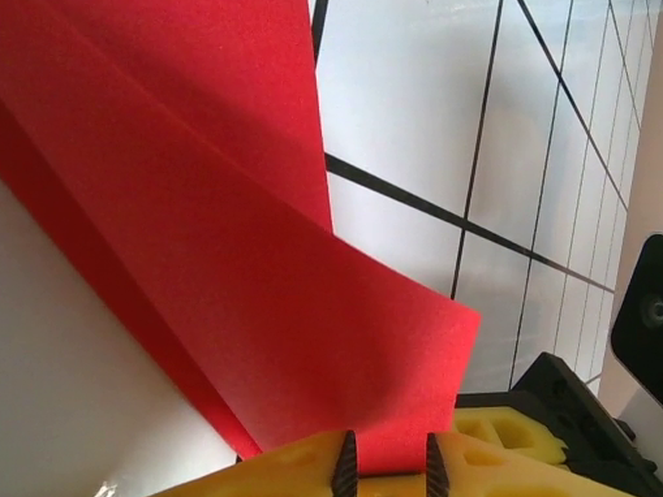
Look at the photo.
[INFO] fingers to the red paper at (145, 98) forward along the approach axis: 1.2 centimeters
[INFO] the red paper at (145, 98) left-right offset from the fingertips: 3.8 centimeters left
[INFO] gripper line to the red paper at (145, 98), vertical (wrist cam): 6.1 centimeters up
